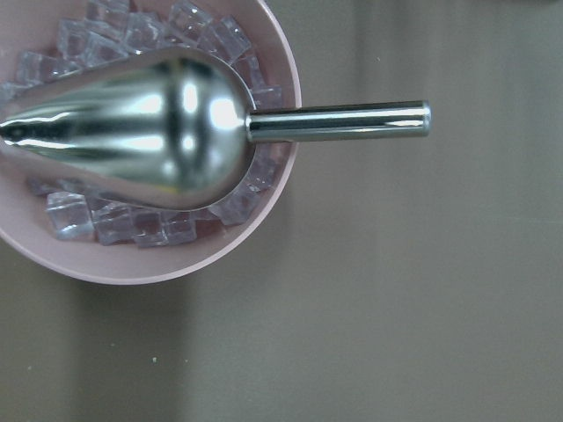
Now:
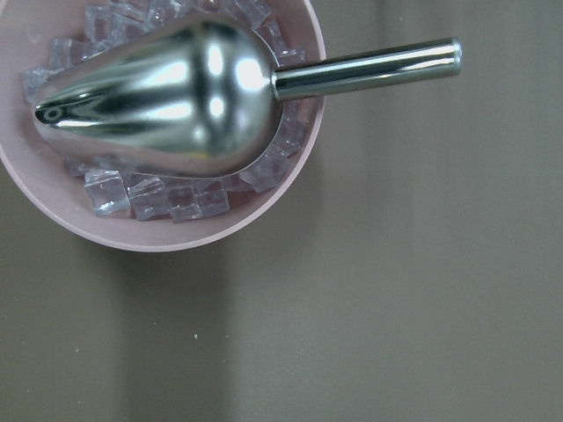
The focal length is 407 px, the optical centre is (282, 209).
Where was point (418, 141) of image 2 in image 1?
[387, 179]
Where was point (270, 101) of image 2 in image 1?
[243, 142]
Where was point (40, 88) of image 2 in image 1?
[5, 105]
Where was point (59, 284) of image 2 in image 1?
[12, 299]
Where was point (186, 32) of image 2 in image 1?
[163, 66]
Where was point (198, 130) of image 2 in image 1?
[168, 164]
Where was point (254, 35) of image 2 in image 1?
[231, 73]
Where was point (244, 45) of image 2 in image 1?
[220, 84]
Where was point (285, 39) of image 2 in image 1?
[263, 72]
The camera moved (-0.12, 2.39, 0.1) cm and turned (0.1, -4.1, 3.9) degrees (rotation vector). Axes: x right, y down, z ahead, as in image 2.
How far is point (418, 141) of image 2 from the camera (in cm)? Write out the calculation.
In image 1: (387, 179)
Lens distortion: small
Without the rotation = (387, 179) rotated by (-0.1, 4.1, -3.9) degrees = (416, 171)
Disparity in y = 171 - 141 = 30 px
Pixels from centre = 171 - 209 = -38 px
Depth = (focal length * move down - pixels from centre * move ahead) / disparity = (407 * 2.39 - (-38) * 0.1) / 30 = (972.73 - (-3.8)) / 30 = 976.53 / 30 = 32.6 cm
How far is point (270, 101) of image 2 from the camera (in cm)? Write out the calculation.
In image 1: (243, 142)
Lens distortion: small
Without the rotation = (243, 142) rotated by (-0.1, 4.1, -3.9) degrees = (268, 145)
Disparity in y = 145 - 101 = 44 px
Pixels from centre = 145 - 209 = -64 px
Depth = (focal length * move down - pixels from centre * move ahead) / disparity = (407 * 2.39 - (-64) * 0.1) / 44 = (972.73 - (-6.4)) / 44 = 979.13 / 44 = 22.3 cm
